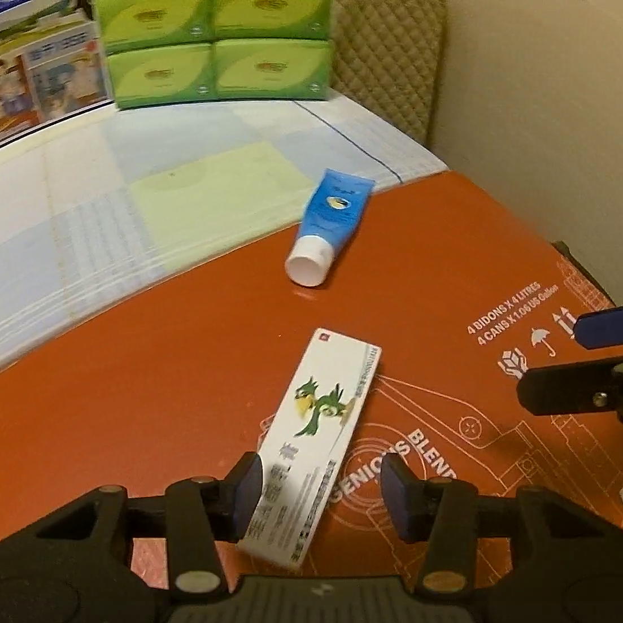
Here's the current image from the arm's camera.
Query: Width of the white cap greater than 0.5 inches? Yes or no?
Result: Yes
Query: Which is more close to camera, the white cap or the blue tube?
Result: The white cap
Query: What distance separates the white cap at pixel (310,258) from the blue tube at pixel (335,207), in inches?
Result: 3.3 inches
